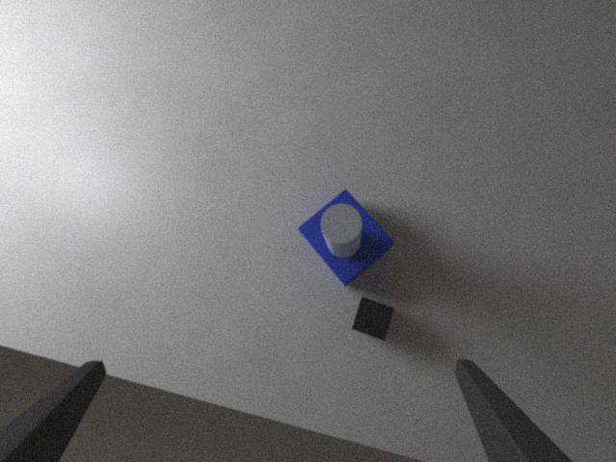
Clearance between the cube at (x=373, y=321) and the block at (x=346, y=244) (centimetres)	1.8 centimetres
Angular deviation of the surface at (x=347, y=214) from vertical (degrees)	90°
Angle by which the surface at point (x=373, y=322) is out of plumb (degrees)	90°
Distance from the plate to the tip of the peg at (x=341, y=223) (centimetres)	7.0 centimetres
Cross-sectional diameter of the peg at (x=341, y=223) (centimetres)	3.0 centimetres
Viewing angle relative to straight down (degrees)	15°
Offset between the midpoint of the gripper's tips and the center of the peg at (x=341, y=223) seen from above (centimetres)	8.1 centimetres
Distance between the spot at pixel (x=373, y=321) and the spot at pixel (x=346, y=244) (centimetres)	9.2 centimetres
